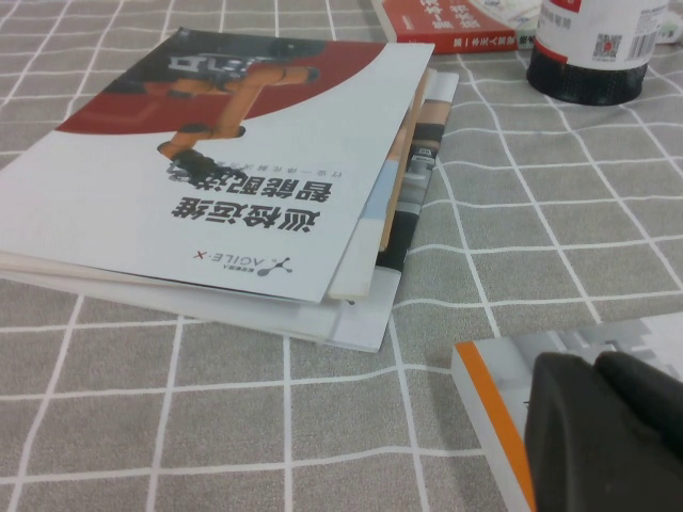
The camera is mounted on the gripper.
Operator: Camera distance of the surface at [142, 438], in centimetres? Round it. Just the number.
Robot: 25
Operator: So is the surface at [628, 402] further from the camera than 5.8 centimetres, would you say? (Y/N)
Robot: Y.
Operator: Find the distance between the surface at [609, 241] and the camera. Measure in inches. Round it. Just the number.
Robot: 13
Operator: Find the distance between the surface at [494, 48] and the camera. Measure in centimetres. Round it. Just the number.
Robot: 52
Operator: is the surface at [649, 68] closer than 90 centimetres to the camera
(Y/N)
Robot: Y.
